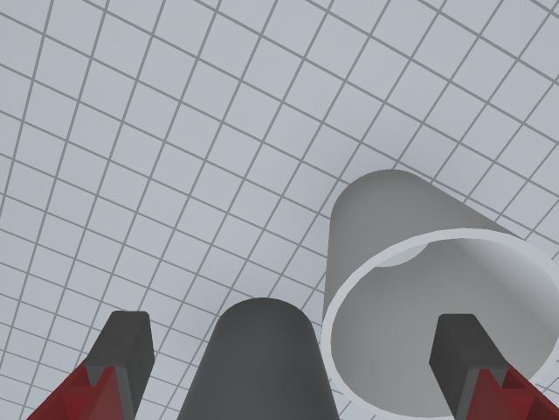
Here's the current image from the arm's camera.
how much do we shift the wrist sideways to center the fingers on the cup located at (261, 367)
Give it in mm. It's 11 mm to the left.
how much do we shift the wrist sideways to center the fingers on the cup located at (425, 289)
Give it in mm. It's 62 mm to the right.
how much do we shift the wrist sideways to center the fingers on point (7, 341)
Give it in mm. It's 154 mm to the left.
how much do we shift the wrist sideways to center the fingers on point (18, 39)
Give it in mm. It's 107 mm to the left.
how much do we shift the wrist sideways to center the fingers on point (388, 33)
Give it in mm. It's 40 mm to the right.
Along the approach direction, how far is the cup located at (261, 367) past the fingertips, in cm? That'd be 3 cm.
